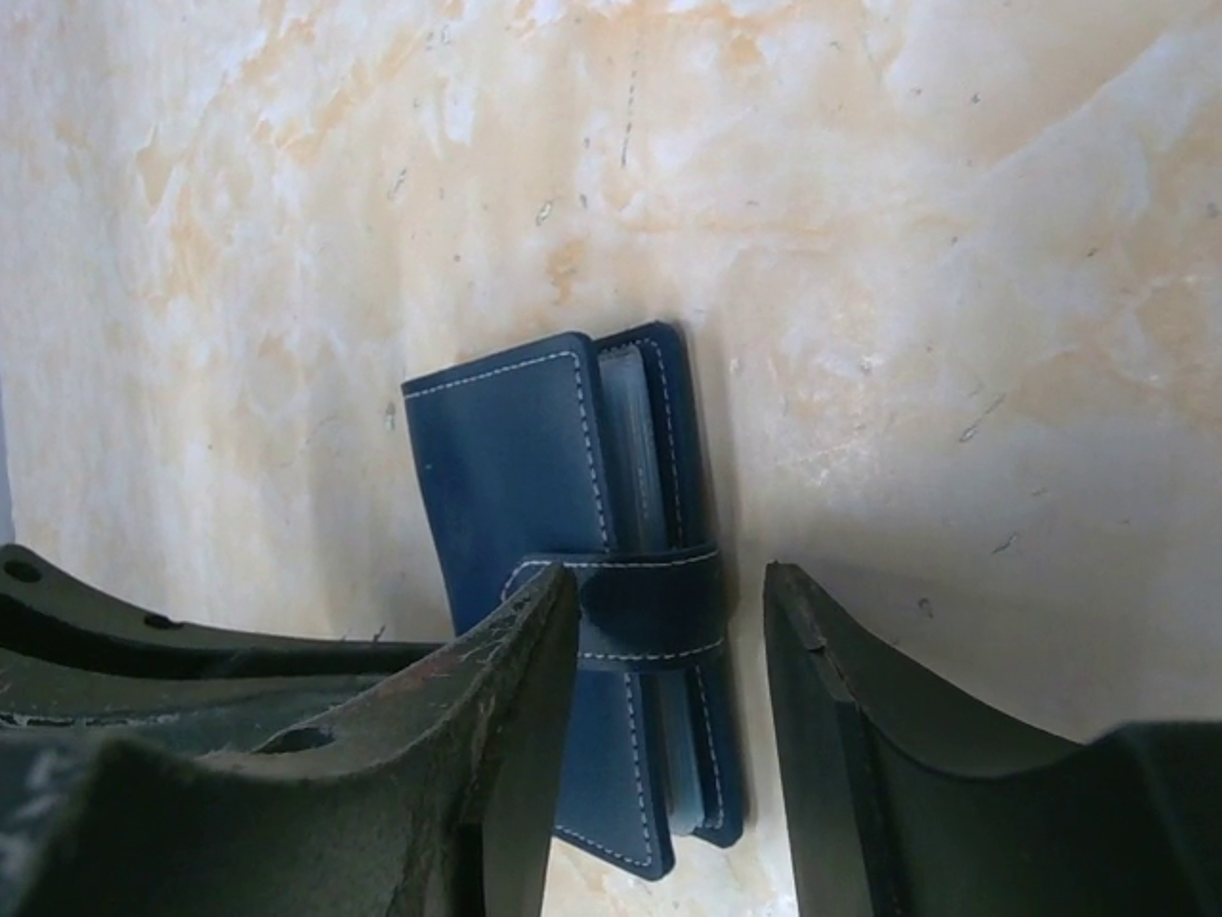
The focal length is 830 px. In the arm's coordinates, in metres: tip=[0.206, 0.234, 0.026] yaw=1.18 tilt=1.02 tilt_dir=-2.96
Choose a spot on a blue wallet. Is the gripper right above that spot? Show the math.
Blue wallet: at (552, 425)
Spot straight below the gripper: (675, 577)
Error right in the picture ≈ -0.027 m
Error up in the picture ≈ 0.027 m
Picture right, in the arm's axes = (cos(yaw), sin(yaw)) = (cos(1.18), sin(1.18)) = (0.381, 0.925)
Picture up, in the arm's axes = (-sin(yaw), cos(yaw)) = (-0.925, 0.381)
Move = error right × picture right + error up × picture up = -0.027 × (0.381, 0.925) + 0.027 × (-0.925, 0.381) = (-0.035, -0.015) m
Goal = tip + move = (0.206, 0.234) + (-0.035, -0.015) = (0.171, 0.219) m
Length of the move = √((-0.035)² + (-0.015)²) = 0.038 m
Lined up (within 0.02 m)? 0.038 ≥ 0.02, so no
